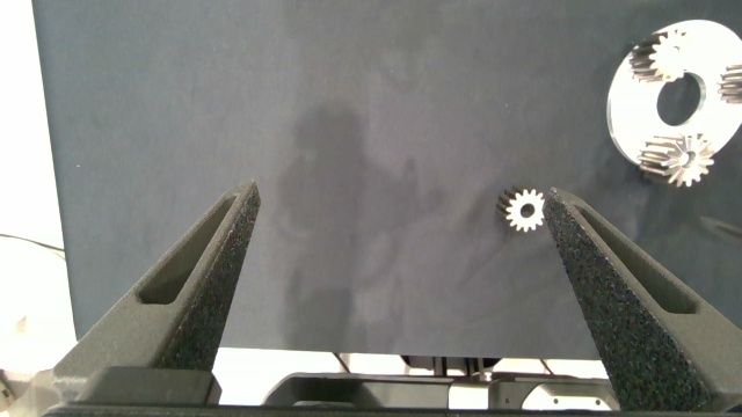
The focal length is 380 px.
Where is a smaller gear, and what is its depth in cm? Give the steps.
Pixel: (522, 202)
Endpoints: (520, 188), (520, 231)
Apparent size = 231 - 188 = 43 px
True size: about 4.2 cm
Distance from the camera = focal length * true size / apparent size = 380 * 4.2 / 43 = 37.1 cm
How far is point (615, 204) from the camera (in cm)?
39.3
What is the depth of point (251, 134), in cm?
35.0
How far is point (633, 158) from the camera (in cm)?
37.7
